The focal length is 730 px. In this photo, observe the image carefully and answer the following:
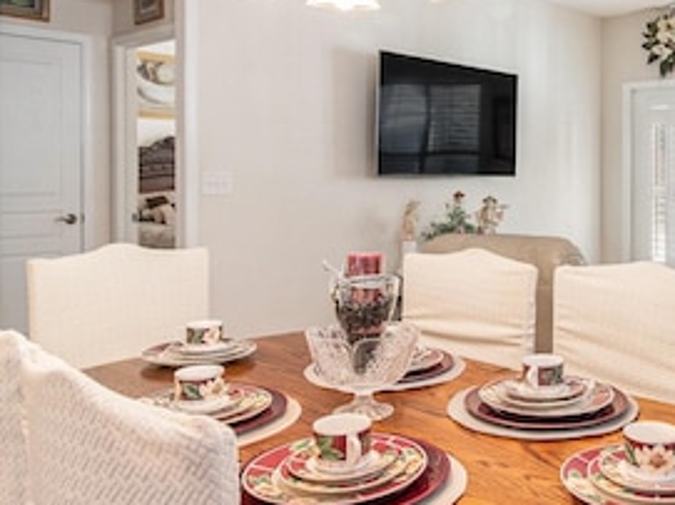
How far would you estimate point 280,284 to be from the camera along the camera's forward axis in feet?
14.5

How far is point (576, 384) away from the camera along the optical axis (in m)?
1.43

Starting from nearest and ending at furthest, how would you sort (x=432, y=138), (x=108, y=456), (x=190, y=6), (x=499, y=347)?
(x=108, y=456) → (x=499, y=347) → (x=190, y=6) → (x=432, y=138)

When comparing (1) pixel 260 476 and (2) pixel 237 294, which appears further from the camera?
(2) pixel 237 294

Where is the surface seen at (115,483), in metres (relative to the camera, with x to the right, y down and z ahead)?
(-0.22, 0.24, 0.88)

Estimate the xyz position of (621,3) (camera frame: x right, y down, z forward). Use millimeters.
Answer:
(2412, -2140, 5803)

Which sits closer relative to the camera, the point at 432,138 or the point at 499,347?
the point at 499,347

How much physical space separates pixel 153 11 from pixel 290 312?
2046 mm

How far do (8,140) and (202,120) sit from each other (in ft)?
4.93

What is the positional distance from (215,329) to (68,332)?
48 cm

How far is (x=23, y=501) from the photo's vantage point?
4.16ft

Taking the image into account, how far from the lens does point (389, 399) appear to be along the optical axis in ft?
5.16

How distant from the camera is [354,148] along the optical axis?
4.64 m

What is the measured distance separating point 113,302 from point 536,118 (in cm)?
443

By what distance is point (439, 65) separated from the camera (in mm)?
4853

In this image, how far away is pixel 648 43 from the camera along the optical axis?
5.97 meters

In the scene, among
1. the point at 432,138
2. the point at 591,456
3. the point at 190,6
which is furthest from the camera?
the point at 432,138

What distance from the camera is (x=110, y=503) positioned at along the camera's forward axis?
897 millimetres

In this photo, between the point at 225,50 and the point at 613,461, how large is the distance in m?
3.47

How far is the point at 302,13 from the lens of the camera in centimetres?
434

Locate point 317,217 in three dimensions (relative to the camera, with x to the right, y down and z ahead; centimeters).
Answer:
(-9, -22, 453)

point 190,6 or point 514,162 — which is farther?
point 514,162

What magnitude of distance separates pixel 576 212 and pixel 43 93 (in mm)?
4139
